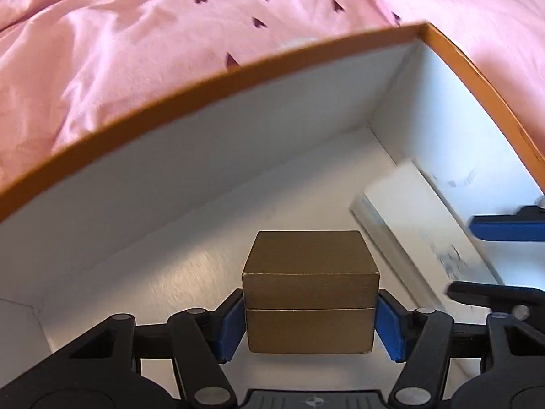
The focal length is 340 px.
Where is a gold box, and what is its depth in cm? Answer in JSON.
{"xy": [311, 286], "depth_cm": 13.1}
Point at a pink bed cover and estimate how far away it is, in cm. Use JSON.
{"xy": [79, 17], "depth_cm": 23.2}
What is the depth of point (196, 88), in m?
0.143
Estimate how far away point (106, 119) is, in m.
0.206
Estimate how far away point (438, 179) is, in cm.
25.5
